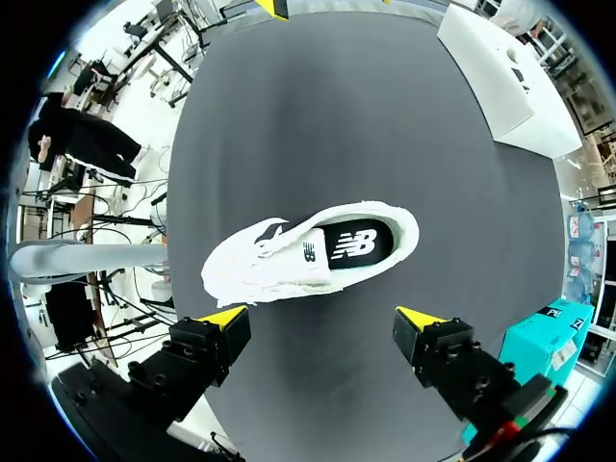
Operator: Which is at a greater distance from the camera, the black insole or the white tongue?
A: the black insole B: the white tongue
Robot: A
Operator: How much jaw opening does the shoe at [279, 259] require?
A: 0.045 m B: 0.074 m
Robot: B
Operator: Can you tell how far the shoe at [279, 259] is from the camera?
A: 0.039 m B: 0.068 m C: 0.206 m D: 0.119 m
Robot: C
